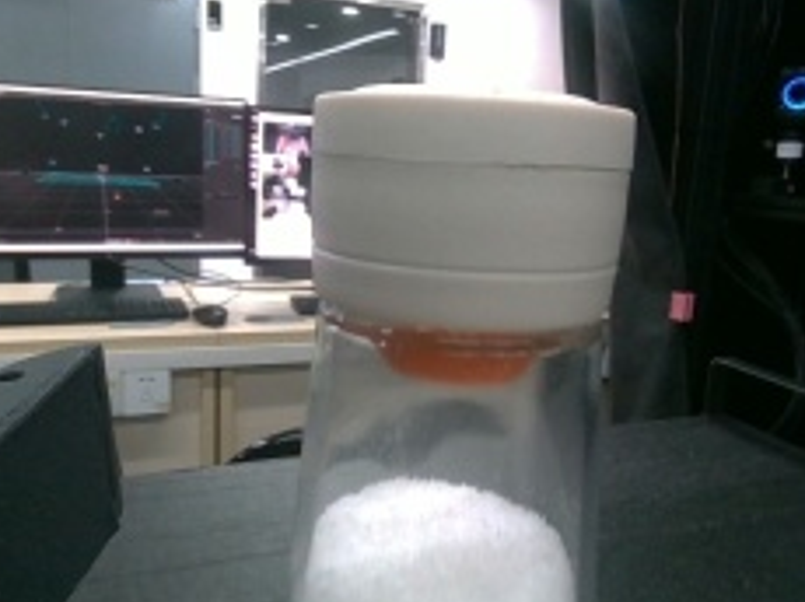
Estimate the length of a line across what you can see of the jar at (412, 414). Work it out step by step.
Real size: about 5.2 cm
Edge pixels: (310, 408), (600, 427)
Size in the image = sqrt((600 - 310)^2 + (427 - 408)^2) = 291 px
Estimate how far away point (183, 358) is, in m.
1.40
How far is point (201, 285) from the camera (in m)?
1.82
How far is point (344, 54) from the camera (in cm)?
321.1
